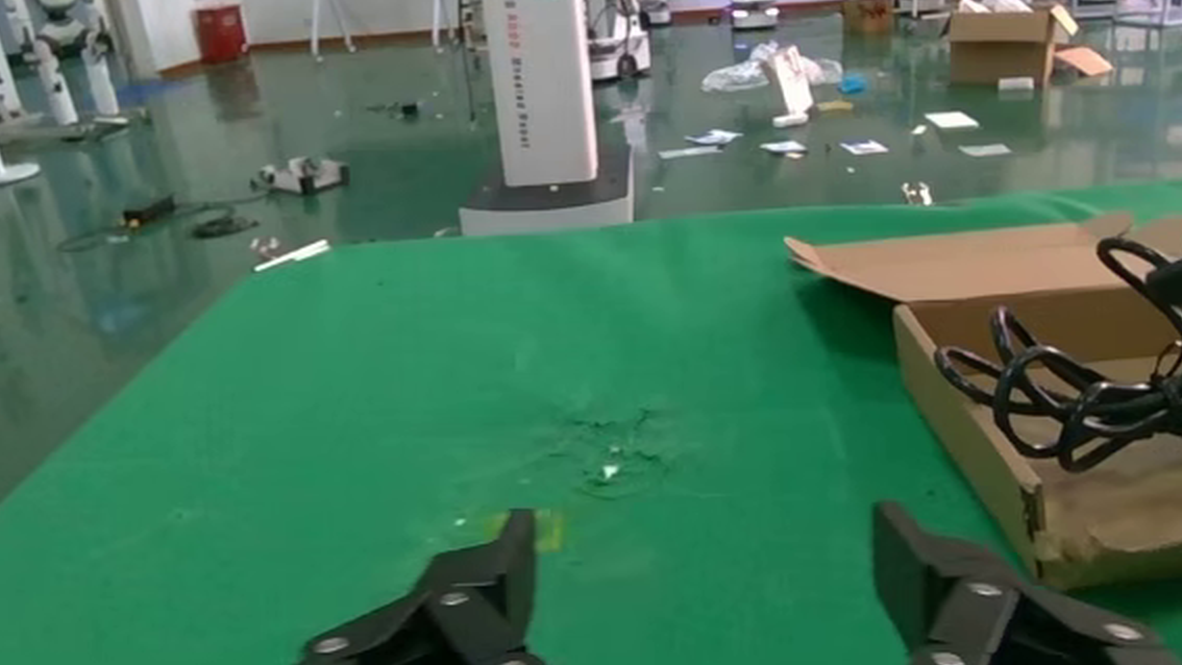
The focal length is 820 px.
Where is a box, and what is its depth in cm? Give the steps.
Position in the image: (995, 46)
Edge pixels: (1011, 13), (1014, 75)
Size in pixels = sqrt((1014 - 1011)**2 + (75 - 13)**2) = 62 px
True size ~ 31.7 cm
Distance from the camera = focal length * true size / size in pixels = 820 * 31.7 / 62 = 419.3 cm
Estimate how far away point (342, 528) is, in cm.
43.5
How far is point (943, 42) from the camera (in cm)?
511.3
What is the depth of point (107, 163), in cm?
408.2
